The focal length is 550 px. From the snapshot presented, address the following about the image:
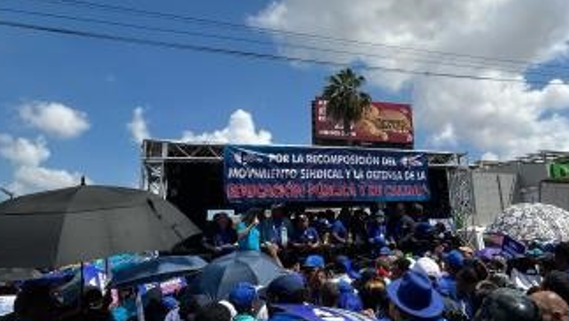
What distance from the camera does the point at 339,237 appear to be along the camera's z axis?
1417 centimetres

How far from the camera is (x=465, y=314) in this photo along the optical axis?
5.10m

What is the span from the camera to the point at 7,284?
11609 millimetres

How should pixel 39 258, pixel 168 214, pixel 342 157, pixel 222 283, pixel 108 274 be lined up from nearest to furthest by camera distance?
pixel 39 258, pixel 168 214, pixel 222 283, pixel 108 274, pixel 342 157

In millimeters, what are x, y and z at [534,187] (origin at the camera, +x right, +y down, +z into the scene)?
(14682, 1664, 30898)

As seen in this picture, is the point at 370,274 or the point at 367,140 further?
the point at 367,140

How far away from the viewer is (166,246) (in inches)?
194

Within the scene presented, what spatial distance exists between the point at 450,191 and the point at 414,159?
3.07 meters

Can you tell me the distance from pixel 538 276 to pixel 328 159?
9831mm

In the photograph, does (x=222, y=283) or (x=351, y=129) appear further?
(x=351, y=129)

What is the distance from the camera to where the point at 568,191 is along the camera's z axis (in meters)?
30.4

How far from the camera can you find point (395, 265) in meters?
8.27

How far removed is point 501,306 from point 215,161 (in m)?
15.4

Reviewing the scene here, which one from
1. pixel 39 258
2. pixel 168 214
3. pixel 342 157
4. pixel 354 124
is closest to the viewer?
pixel 39 258

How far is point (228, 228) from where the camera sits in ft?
38.5

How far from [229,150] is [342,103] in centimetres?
2635

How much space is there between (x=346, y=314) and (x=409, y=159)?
15650 mm

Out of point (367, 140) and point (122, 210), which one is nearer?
point (122, 210)

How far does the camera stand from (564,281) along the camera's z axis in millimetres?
4768

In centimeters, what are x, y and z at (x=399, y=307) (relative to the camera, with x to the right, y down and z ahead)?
(75, 96, 360)

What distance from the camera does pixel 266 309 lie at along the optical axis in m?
4.99

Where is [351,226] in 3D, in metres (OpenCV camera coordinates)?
(1.97, 1.91, 16.04)

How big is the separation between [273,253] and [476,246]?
26.9 feet
